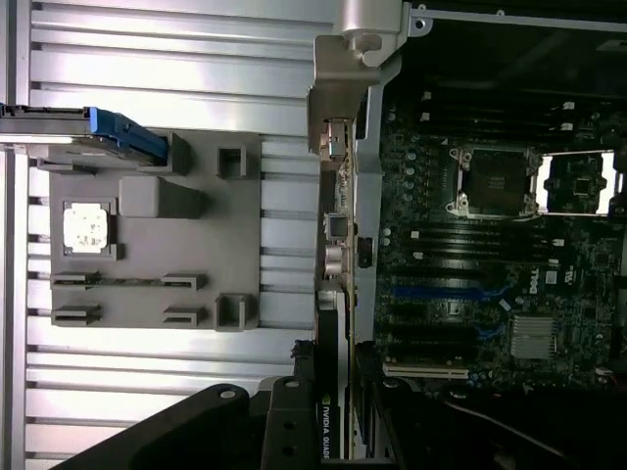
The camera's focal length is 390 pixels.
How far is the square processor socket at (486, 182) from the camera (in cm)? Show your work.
True size ≈ 7.8 cm
Endpoints: (457, 181), (530, 184)
Size in the image = √((530 − 457)² + (184 − 181)²) = 73 px
Distance from the camera = focal length × true size ÷ size in the image = 390 × 7.8 ÷ 73 = 41.7 cm
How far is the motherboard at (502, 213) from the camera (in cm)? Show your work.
True size ≈ 30.7 cm
Endpoints: (497, 389), (506, 95)
Size in the image = √((506 − 497)² + (389 − 95)²) = 294 px
Distance from the camera = focal length × true size ÷ size in the image = 390 × 30.7 ÷ 294 = 40.7 cm
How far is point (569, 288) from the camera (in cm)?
40.3
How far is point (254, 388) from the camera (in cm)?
41.8
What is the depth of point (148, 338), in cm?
41.4
